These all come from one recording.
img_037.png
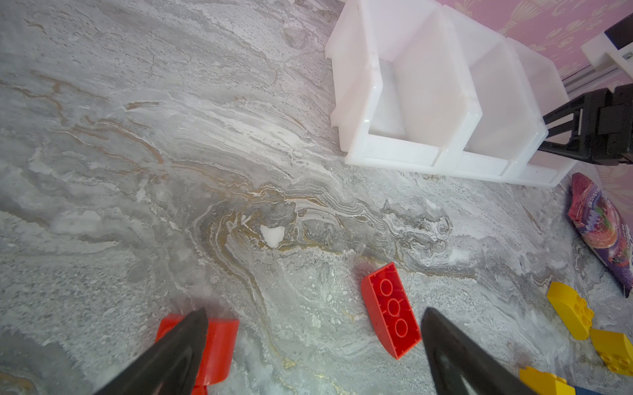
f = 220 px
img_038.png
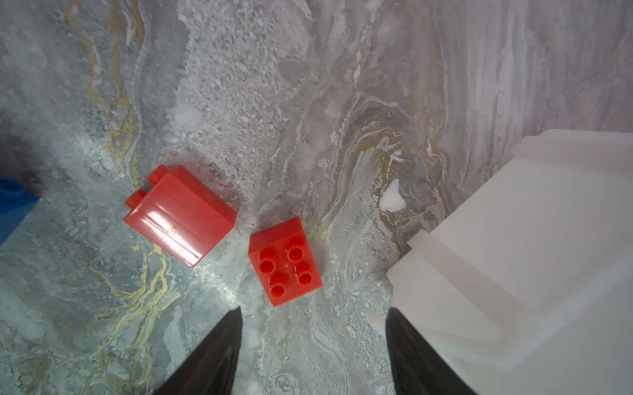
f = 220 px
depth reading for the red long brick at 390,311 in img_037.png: 0.197 m.
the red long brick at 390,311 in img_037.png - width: 0.038 m.
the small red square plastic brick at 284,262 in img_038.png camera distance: 0.123 m.
